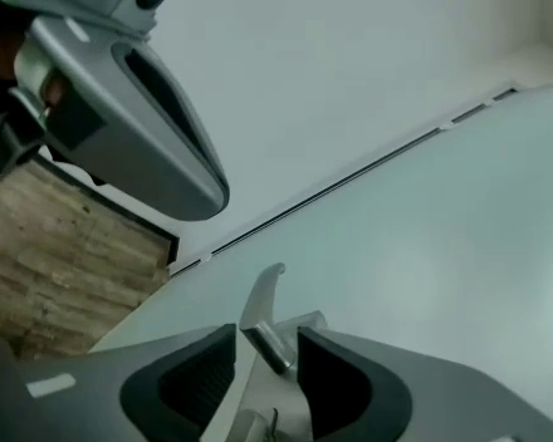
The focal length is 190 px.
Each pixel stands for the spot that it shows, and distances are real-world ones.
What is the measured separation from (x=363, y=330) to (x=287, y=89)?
85.7 cm

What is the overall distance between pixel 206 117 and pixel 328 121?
0.497 metres

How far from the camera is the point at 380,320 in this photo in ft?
1.516

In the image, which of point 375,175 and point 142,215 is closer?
point 375,175

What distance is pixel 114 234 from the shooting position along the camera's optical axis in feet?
2.737

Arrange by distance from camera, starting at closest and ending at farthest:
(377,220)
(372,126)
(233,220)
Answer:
(377,220)
(372,126)
(233,220)

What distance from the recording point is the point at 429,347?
1.157 feet

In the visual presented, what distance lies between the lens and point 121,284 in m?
0.772

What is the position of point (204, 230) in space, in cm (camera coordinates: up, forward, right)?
(-5.2, 106.5, -42.4)

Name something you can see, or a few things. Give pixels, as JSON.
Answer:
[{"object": "lever", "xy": [263, 301]}]

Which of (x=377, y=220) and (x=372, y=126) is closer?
(x=377, y=220)

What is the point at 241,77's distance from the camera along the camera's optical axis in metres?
0.594

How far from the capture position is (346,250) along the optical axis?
629 millimetres

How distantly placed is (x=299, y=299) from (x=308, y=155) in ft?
2.058

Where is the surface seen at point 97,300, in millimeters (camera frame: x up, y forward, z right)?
(-361, 630, -842)

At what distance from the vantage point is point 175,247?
1113mm

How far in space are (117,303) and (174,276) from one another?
369 mm

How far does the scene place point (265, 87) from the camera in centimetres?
63.3
